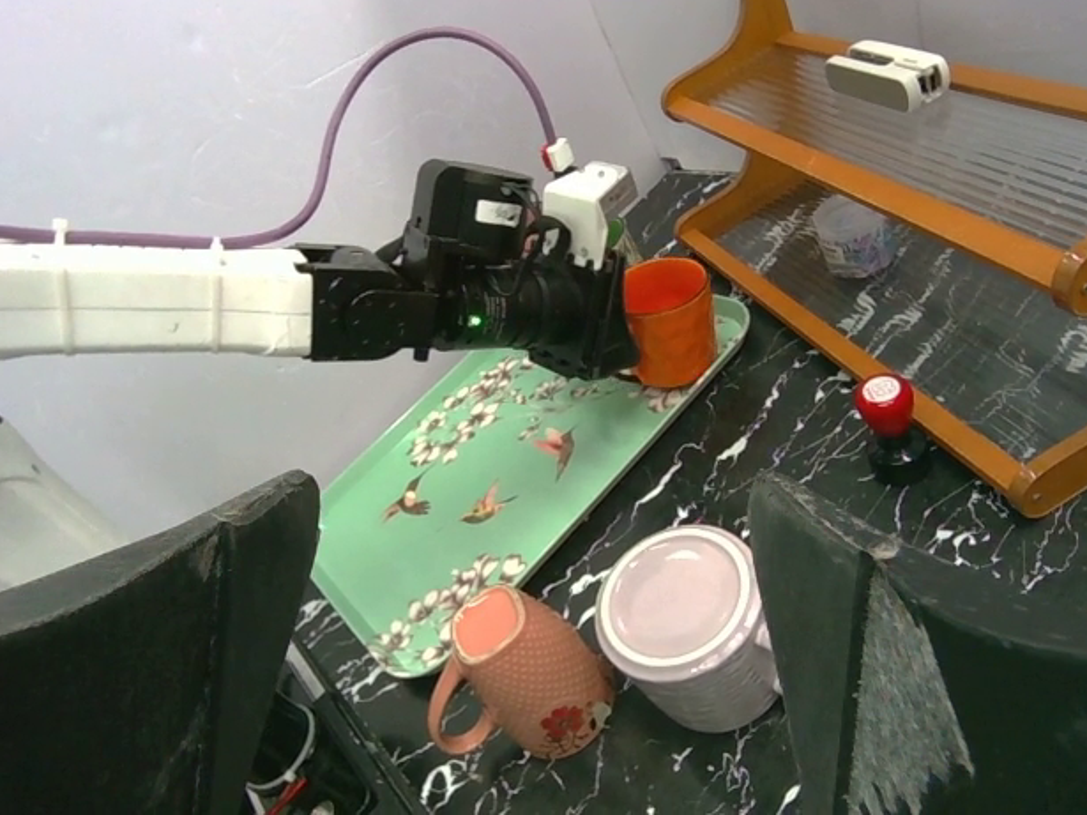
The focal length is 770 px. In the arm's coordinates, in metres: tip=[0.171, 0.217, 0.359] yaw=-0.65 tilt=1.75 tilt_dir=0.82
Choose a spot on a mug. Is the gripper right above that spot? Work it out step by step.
Mug: pixel (524, 660)
Going straight down, the gripper lands: below the image
Error right in the image ≈ -0.147 m
Error up in the image ≈ 0.152 m
Image right, in the arm's axes = (cos(yaw), sin(yaw)) = (cos(-0.65), sin(-0.65)) = (0.796, -0.605)
Image up, in the arm's axes = (-sin(yaw), cos(yaw)) = (0.605, 0.796)
Move = error right * image right + error up * image up = -0.147 * (0.796, -0.605) + 0.152 * (0.605, 0.796) = (-0.025, 0.210) m
Goal = tip + move = (0.171, 0.217) + (-0.025, 0.210) = (0.146, 0.427) m
Length of the move = sqrt((-0.025)^2 + 0.210^2) = 0.211 m
Lined up (within 0.02 m)? 0.211 >= 0.02, so no
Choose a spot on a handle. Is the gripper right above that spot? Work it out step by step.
Handle: pixel (456, 745)
Going straight down, the gripper lands: below the image
Error right in the image ≈ -0.227 m
Error up in the image ≈ 0.145 m
Image right, in the arm's axes = (cos(yaw), sin(yaw)) = (cos(-0.65), sin(-0.65)) = (0.796, -0.605)
Image up, in the arm's axes = (-sin(yaw), cos(yaw)) = (0.605, 0.796)
Move = error right * image right + error up * image up = -0.227 * (0.796, -0.605) + 0.145 * (0.605, 0.796) = (-0.093, 0.253) m
Goal = tip + move = (0.171, 0.217) + (-0.093, 0.253) = (0.078, 0.470) m
Length of the move = sqrt((-0.093)^2 + 0.253^2) = 0.270 m
Lined up (within 0.02 m)? 0.270 >= 0.02, so no
